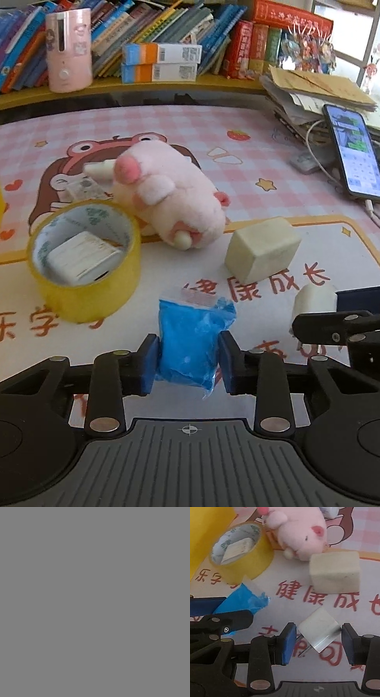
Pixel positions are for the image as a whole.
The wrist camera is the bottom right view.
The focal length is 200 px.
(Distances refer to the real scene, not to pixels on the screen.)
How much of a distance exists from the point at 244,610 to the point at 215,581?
0.13m

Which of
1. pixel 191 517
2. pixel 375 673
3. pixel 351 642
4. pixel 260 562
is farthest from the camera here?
pixel 191 517

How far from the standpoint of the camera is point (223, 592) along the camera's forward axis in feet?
0.91

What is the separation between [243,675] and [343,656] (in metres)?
0.11

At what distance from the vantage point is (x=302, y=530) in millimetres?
217

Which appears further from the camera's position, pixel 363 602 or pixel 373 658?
pixel 363 602

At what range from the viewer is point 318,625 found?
14.4 centimetres

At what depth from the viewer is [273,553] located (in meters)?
0.28

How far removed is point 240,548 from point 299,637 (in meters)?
0.14

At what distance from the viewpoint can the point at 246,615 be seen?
0.601ft

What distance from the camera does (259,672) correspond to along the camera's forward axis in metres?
0.07

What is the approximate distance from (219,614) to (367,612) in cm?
14.8

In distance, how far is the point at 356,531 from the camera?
0.26 metres

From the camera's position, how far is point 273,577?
0.26m

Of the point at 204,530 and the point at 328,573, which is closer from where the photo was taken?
the point at 328,573

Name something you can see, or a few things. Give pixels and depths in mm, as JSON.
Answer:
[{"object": "white charger plug", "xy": [320, 629], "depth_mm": 142}]

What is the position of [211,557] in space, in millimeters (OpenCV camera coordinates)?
(-105, -60, 259)

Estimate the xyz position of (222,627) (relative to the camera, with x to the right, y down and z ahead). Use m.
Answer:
(-0.050, 0.021, 0.149)
